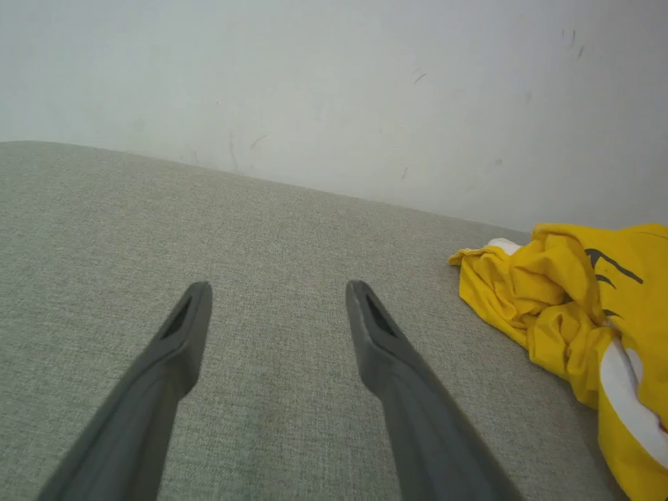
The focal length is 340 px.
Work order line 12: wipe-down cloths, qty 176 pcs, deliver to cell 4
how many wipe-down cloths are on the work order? 176 pcs
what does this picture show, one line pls An open gripper over a grey textured surface, with a bunched-up yellow and white cloth item off to the right and a pale wall behind.
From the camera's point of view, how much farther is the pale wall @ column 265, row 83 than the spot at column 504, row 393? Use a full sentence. The range offset of the pale wall @ column 265, row 83 beyond the spot at column 504, row 393 is 23.8 cm.
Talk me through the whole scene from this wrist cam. Two dark gripper fingers reach in from the bottom edge over a grey fabric-like surface, with nothing held between them. A crumpled yellow cloth item with white parts and black markings lies at the right edge. A scuffed, pale wall runs across the back.
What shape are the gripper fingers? They're long and narrow, tapering to rounded tips.
